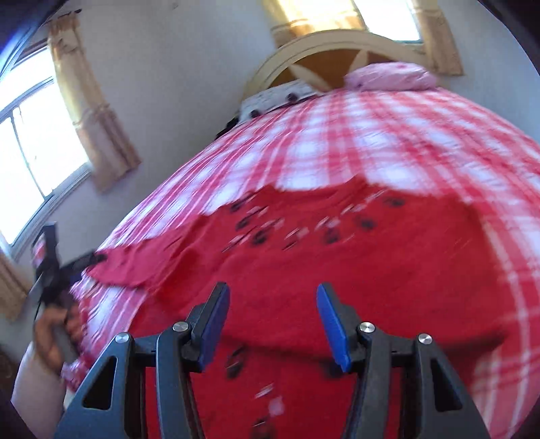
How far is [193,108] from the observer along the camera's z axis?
1.811 m

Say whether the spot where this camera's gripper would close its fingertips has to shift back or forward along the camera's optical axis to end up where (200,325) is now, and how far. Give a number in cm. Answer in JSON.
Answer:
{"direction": "back", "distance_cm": 5.1}

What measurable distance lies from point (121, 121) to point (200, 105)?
919 mm

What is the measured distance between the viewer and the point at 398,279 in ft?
0.475

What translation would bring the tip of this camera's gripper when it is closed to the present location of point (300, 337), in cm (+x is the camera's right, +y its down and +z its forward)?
(2.1, 4.2, 1.3)

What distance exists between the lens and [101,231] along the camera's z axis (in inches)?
43.60

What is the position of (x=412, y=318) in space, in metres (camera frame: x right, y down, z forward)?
(0.102, 0.062, 0.116)

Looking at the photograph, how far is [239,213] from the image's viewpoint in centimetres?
32.9

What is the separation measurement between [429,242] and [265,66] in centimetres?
189.2

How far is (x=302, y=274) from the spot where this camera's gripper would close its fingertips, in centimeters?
7.3

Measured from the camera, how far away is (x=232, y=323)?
180 millimetres

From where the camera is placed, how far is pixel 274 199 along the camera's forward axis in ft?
1.041

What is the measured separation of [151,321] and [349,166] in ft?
1.288

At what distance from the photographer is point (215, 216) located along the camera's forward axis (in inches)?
13.85

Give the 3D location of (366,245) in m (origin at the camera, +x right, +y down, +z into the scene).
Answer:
(0.093, 0.012, 0.189)

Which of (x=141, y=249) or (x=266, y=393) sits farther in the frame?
(x=141, y=249)

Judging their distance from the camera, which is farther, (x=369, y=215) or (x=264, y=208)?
(x=264, y=208)

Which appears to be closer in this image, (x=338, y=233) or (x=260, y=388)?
(x=260, y=388)

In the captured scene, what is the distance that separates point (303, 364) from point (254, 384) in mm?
43

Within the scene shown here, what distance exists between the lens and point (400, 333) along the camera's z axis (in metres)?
0.114

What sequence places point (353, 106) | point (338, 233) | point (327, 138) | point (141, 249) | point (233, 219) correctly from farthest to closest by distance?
point (353, 106) > point (327, 138) > point (141, 249) > point (233, 219) > point (338, 233)

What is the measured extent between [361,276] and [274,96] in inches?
54.40

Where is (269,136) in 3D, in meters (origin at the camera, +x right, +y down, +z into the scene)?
(-0.007, -0.344, 0.685)

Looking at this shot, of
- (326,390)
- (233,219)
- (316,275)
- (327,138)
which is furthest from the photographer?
(327,138)

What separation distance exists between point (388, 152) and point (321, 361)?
1.215 ft

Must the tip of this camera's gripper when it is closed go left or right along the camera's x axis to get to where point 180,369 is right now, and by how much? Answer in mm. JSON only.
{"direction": "left", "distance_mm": 31}

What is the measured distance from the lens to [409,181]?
0.248 metres
